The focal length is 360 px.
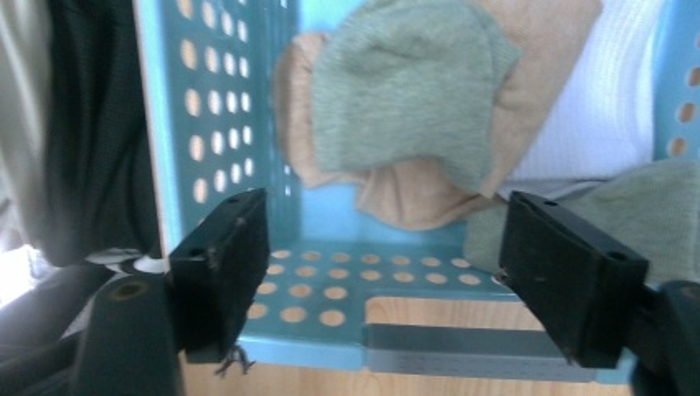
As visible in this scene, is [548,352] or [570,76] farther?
[570,76]

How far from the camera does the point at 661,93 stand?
16.4 cm

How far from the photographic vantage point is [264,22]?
168 millimetres

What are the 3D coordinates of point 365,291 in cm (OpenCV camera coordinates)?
(0.7, 4.0, 15.4)

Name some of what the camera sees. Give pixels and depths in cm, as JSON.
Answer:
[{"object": "basket wall", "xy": [215, 124], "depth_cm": 13.4}, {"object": "tan sock", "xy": [545, 50], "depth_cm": 13.7}, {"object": "grey-green sock", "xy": [403, 89], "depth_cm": 14.6}, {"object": "white sock", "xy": [601, 106], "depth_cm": 16.0}]

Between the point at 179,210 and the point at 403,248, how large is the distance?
11.6 cm

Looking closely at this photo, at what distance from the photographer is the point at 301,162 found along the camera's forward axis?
0.18m

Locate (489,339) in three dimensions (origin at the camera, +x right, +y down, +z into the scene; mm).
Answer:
(50, 50, 127)

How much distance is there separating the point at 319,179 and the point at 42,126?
6.67 inches

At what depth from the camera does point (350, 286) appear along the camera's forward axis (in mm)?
157

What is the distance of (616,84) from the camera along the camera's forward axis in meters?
0.16

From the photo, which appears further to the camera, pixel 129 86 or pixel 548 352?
pixel 129 86

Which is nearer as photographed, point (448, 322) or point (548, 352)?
point (548, 352)

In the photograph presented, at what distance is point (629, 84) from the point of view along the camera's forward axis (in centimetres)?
16.2

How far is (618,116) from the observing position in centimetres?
16.1

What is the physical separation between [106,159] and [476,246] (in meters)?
0.23

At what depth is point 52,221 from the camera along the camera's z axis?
0.26 m

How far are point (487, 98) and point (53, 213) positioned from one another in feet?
0.95
